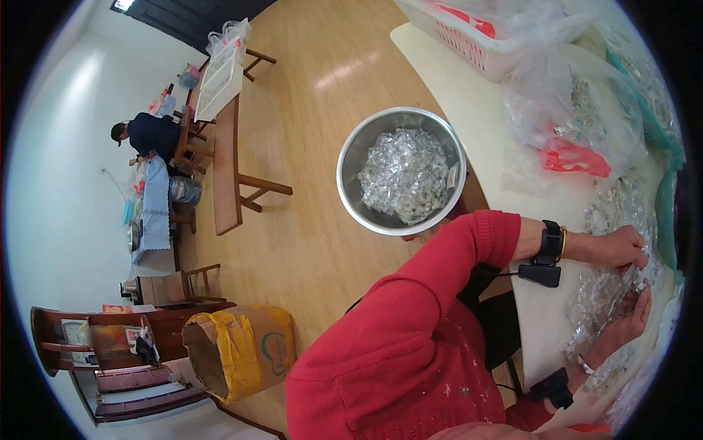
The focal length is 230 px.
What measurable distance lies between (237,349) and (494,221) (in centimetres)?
124.6

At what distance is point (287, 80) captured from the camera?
6.035 ft

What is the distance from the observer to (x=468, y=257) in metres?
0.245

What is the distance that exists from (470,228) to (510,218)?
0.203 feet

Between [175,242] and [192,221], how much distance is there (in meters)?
0.497

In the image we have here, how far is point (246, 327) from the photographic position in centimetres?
104.3

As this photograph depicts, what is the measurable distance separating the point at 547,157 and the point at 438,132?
0.424 meters

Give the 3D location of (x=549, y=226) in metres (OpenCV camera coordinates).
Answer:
(0.265, 0.011, 0.210)

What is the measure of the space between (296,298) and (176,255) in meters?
2.171

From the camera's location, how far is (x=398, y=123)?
26.81 inches

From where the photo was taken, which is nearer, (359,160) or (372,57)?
(359,160)

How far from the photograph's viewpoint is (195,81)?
11.575ft

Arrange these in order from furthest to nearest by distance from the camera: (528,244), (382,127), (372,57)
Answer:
(372,57) → (382,127) → (528,244)

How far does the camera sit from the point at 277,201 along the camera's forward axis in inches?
62.83

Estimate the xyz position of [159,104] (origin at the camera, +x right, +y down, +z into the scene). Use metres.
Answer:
(-2.486, -1.479, 1.819)

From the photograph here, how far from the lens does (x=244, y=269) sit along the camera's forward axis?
1732 millimetres

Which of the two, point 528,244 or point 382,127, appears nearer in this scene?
point 528,244

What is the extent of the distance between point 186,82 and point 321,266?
4987 mm

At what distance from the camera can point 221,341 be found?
890 millimetres

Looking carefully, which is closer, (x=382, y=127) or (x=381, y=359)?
(x=381, y=359)

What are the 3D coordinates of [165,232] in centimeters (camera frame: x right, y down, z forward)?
(-183.1, 13.2, 166.7)

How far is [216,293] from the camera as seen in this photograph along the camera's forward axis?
1858 mm

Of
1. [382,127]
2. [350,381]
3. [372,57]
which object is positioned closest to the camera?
[350,381]
